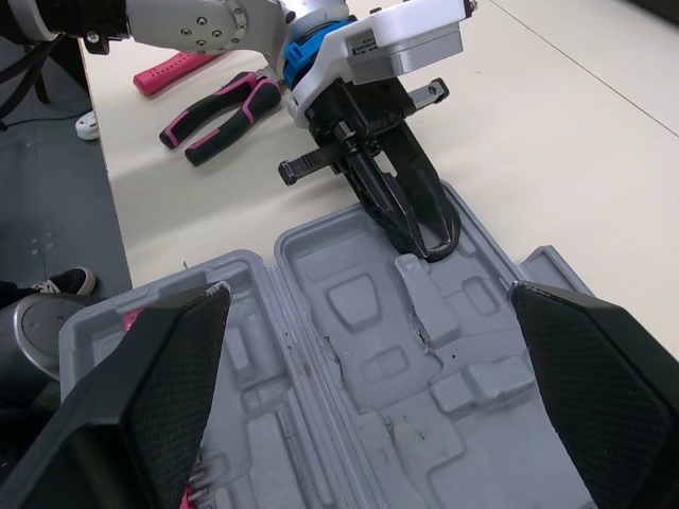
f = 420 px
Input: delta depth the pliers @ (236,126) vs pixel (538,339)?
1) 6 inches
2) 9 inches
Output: 2) 9 inches
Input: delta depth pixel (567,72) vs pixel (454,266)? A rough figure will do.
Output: 4 inches
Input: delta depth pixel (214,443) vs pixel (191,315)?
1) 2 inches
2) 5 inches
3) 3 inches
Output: 2) 5 inches
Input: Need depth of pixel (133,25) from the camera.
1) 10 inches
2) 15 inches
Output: 1) 10 inches
